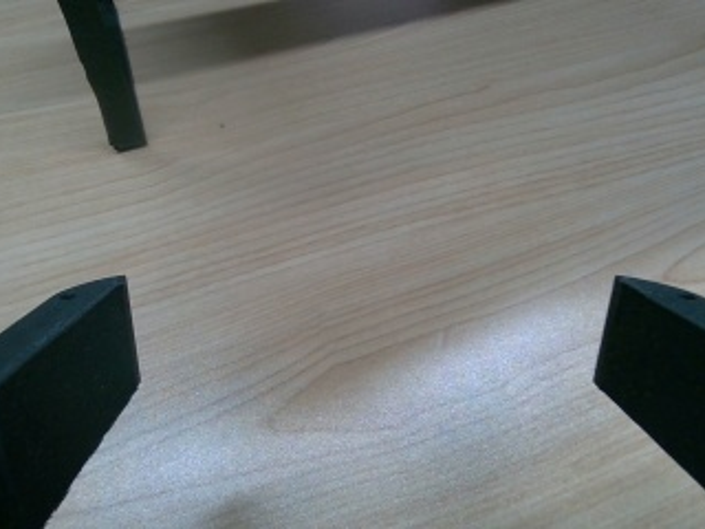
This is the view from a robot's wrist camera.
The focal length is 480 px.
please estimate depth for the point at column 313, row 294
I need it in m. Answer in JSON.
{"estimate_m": 0.230}
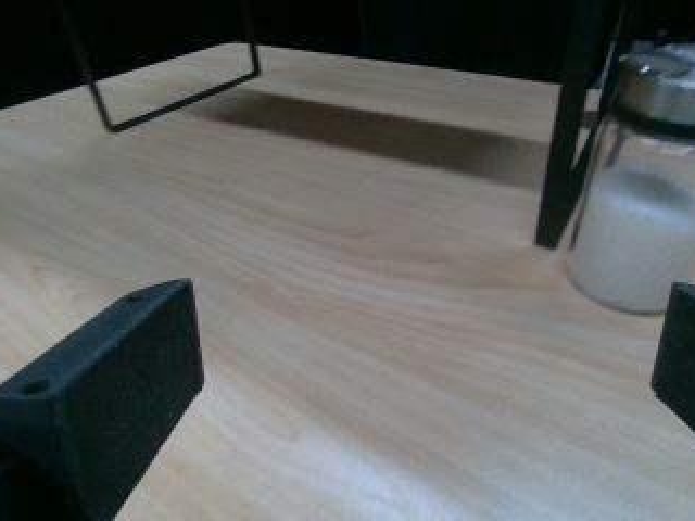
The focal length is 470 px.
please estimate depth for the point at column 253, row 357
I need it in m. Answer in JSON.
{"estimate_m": 0.201}
